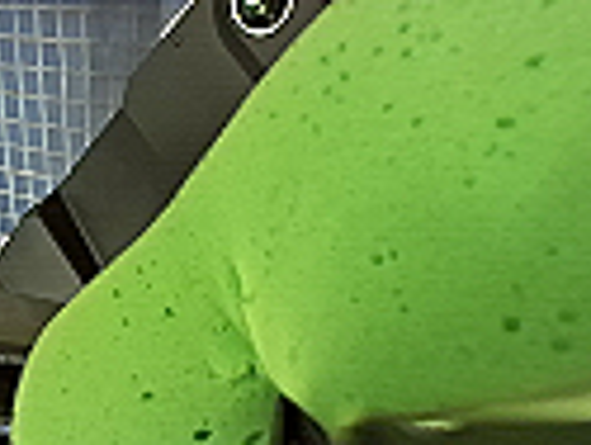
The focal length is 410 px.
Distance from camera: which is greater, the spot at (210, 134) or the spot at (115, 243)?
=> The spot at (115, 243)
Could you work out the distance between the spot at (63, 243) and the spot at (30, 139) (inches)?
=> 16.8 inches
Find the depth of the spot at (30, 125). In inches, please.
=> 29.9 inches
